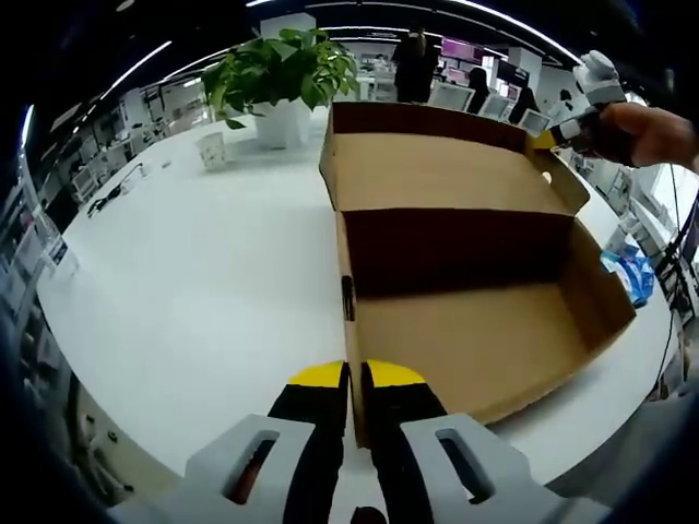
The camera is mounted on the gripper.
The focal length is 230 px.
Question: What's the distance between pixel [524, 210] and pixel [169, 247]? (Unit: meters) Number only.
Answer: 0.461

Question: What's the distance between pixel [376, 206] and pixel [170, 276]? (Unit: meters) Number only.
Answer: 0.277

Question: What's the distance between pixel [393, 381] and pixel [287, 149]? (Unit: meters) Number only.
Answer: 0.542

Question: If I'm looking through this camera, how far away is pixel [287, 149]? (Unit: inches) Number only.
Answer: 19.2

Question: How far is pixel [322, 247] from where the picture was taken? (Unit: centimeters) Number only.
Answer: 26.8

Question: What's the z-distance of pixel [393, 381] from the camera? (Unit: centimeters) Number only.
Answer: 8.5

